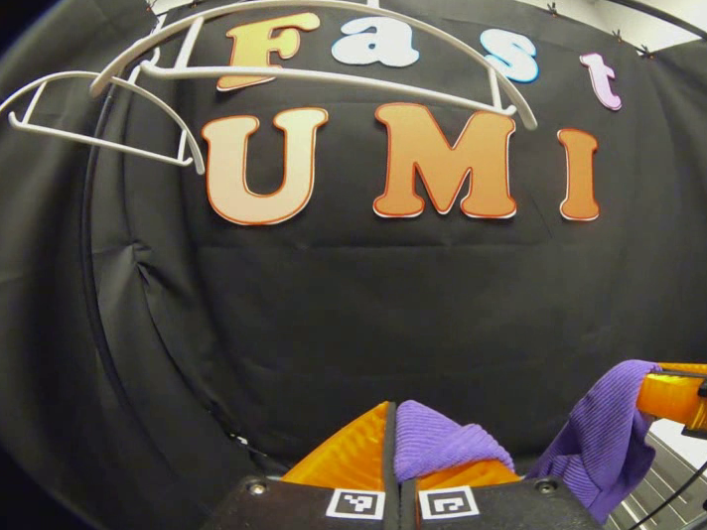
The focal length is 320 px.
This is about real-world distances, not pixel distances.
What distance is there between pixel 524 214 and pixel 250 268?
0.689 metres

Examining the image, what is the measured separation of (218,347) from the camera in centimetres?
83.8

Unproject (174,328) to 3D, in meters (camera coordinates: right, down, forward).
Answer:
(-0.505, 0.196, 0.769)

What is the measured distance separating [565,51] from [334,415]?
1.405 meters

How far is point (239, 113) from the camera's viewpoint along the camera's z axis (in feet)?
2.255

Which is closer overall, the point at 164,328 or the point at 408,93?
the point at 408,93

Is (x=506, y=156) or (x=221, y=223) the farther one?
(x=221, y=223)

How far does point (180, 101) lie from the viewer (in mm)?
696

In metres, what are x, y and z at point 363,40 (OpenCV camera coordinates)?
(-0.003, -0.666, 0.636)

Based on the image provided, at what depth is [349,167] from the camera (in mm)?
694

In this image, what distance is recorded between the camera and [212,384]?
829 millimetres

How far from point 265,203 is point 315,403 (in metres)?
0.622

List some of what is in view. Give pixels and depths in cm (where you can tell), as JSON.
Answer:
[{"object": "garment", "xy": [444, 445], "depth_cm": 9.4}, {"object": "laundry hamper", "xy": [652, 492]}]

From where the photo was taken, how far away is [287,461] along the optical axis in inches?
35.03

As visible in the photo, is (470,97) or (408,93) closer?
(408,93)

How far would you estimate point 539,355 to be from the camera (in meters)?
0.718

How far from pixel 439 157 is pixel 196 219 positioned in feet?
2.105

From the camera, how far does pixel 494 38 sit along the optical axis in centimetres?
59.6
